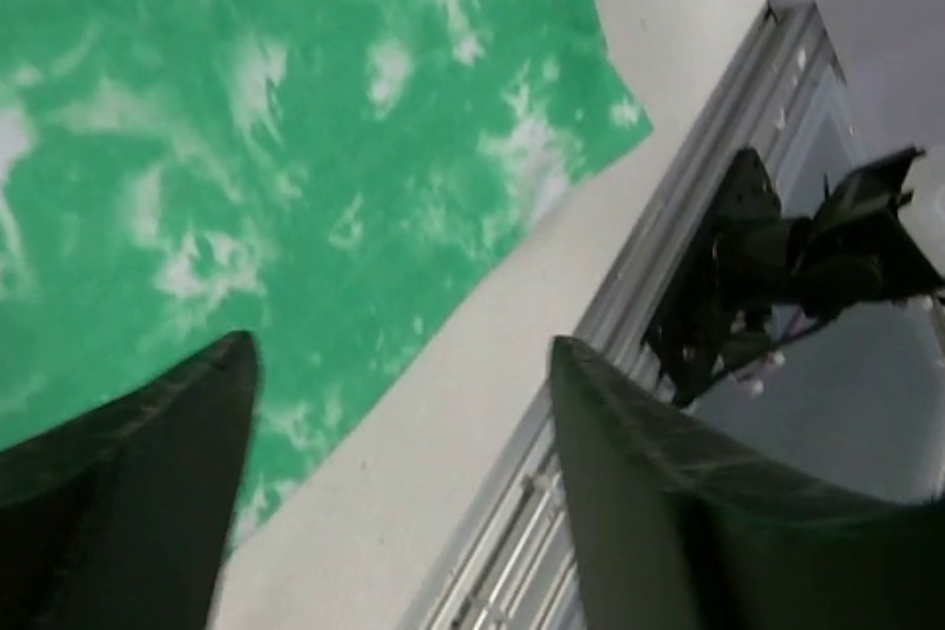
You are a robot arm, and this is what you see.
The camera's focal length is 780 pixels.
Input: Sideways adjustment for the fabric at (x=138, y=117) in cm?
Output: left: 9.3
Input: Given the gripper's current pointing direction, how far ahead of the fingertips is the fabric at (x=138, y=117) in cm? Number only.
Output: 12.0
